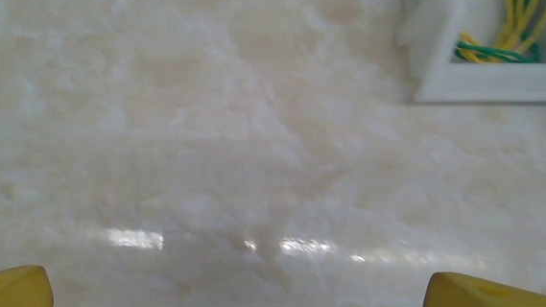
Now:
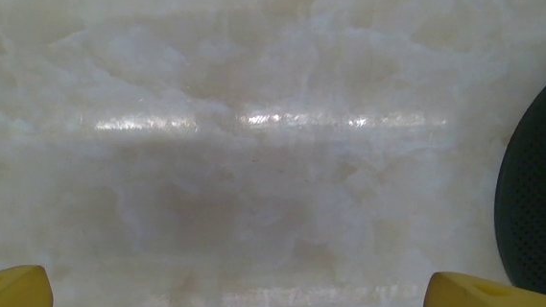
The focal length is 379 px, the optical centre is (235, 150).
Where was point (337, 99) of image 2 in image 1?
[343, 259]
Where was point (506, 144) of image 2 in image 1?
hidden
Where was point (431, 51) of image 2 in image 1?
[412, 229]
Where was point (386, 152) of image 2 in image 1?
[380, 304]
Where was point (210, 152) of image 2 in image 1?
[246, 292]
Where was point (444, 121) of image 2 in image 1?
[424, 283]
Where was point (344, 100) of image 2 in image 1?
[348, 261]
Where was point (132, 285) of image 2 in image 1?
out of view
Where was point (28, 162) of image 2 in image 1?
[106, 287]
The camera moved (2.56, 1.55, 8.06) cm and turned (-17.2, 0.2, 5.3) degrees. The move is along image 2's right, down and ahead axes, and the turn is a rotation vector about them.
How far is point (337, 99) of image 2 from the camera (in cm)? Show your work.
Match in image 1: (343, 259)
Lens distortion: small
With the camera's turn undone = (343, 259) rotated by (17.2, -0.2, -5.3) degrees = (342, 133)
Parallax in y = 133 - 99 = 34 px
Pixels from centre = 133 - 150 = -17 px
Depth = (focal length * move down - pixels from centre * move ahead) / parallax = (379 * 1.55 - (-17) * 8.06) / 34 = (587.45 - (-137.02)) / 34 = 724.47 / 34 = 21.3 cm
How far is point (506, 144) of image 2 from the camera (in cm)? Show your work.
Match in image 1: hidden, so can't triangulate
Depth ≈ 21.4 cm
